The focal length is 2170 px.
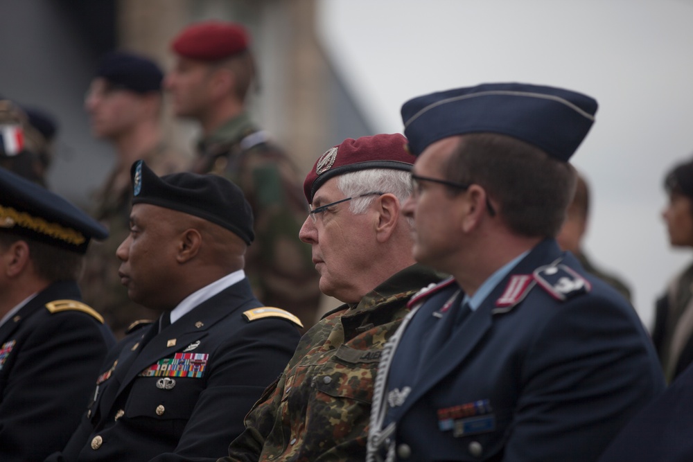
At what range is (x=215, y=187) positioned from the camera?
829 cm

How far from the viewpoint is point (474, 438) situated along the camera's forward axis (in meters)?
5.06

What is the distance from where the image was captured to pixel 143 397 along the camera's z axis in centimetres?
757

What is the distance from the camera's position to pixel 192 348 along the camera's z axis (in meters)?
7.71

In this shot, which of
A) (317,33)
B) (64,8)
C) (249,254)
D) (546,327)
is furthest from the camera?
(317,33)

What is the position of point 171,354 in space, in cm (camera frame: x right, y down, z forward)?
(-62, 44, 774)

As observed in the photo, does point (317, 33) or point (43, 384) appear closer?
point (43, 384)

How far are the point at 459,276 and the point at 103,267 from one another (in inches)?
307

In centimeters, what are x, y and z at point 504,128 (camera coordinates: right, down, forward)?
(38, -25, 529)

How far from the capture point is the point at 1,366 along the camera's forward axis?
8.80m

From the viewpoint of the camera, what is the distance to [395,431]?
531 cm

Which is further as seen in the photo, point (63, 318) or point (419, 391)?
point (63, 318)

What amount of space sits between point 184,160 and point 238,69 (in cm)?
126

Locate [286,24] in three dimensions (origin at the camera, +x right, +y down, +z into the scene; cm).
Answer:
(-96, -331, 3478)

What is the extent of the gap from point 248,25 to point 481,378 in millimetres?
28715

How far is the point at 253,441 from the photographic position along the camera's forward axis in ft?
22.5

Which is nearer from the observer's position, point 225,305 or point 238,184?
point 225,305

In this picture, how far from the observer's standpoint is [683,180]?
1283cm

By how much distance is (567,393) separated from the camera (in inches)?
191

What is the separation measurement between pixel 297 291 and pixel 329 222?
5.00 metres

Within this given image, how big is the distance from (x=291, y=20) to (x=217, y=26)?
21.3 meters

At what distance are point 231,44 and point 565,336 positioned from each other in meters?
8.97

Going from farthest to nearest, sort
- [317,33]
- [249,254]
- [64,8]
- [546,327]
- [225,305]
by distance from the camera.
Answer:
[317,33]
[64,8]
[249,254]
[225,305]
[546,327]
